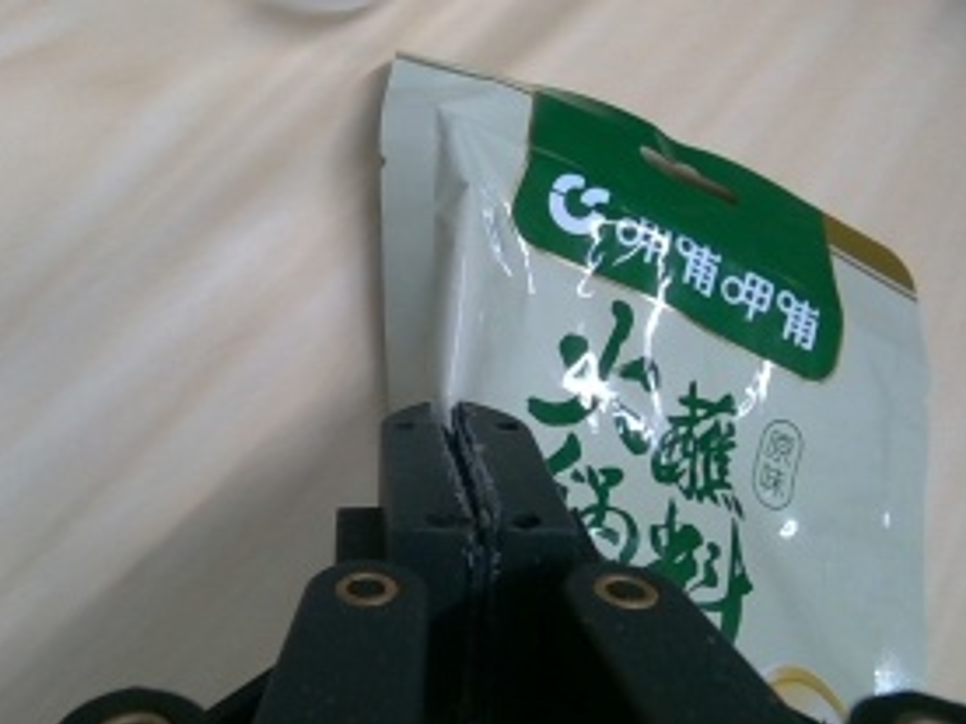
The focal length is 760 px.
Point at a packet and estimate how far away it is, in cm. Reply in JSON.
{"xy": [635, 302], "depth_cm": 13.2}
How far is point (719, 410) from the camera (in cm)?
13.1
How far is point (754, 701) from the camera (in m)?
0.056
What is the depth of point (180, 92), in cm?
14.7
